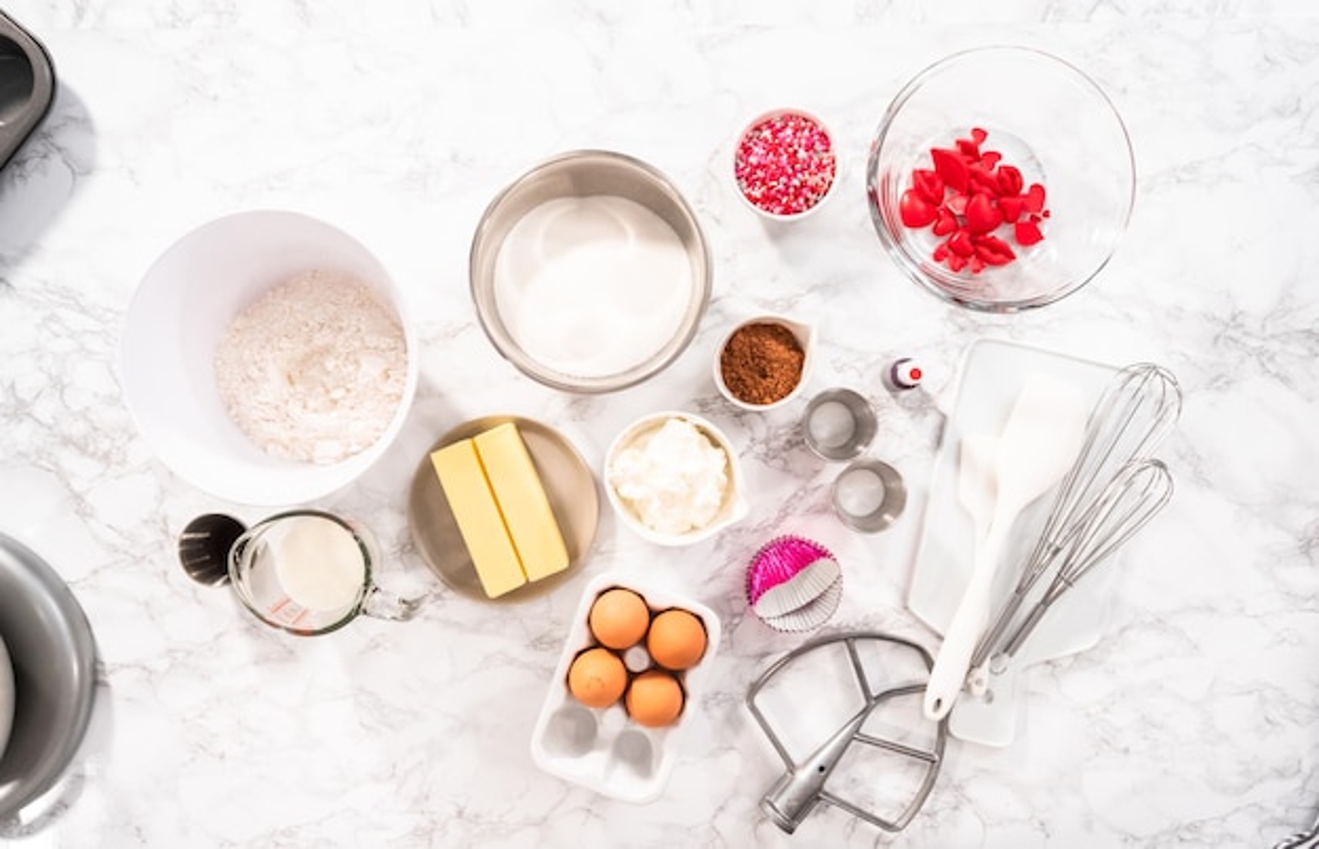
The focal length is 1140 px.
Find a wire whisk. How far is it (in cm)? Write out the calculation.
Location: (1090, 481)
Opposite edges: (972, 687), (1166, 371)
Size in pixels = √((1166 − 972)² + (687 − 371)²) = 371 px
Real size ≈ 29.5 cm
Depth = focal length × real size ÷ size in pixels = 1140 × 29.5 ÷ 371 = 90.6 cm
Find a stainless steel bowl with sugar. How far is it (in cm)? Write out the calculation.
Location: (591, 272)
Opposite edges: (574, 390), (605, 152)
Size in pixels = √((605 − 574)² + (390 − 152)²) = 240 px
Real size ≈ 18.1 cm
Depth = focal length × real size ÷ size in pixels = 1140 × 18.1 ÷ 240 = 86.0 cm
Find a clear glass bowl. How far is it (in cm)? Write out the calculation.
Location: (1029, 142)
Opposite edges: (909, 83), (1107, 260)
Size in pixels = √((1107 − 909)² + (260 − 83)²) = 266 px
Real size ≈ 20.9 cm
Depth = focal length × real size ÷ size in pixels = 1140 × 20.9 ÷ 266 = 89.6 cm
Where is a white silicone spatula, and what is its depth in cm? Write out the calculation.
Location: (1018, 485)
Opposite edges: (930, 717), (1060, 384)
Size in pixels = √((1060 − 930)² + (717 − 384)²) = 357 px
Real size ≈ 27.4 cm
Depth = focal length × real size ÷ size in pixels = 1140 × 27.4 ÷ 357 = 87.5 cm
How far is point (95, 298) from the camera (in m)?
0.898
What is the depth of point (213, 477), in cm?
77.3
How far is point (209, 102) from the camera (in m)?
0.893
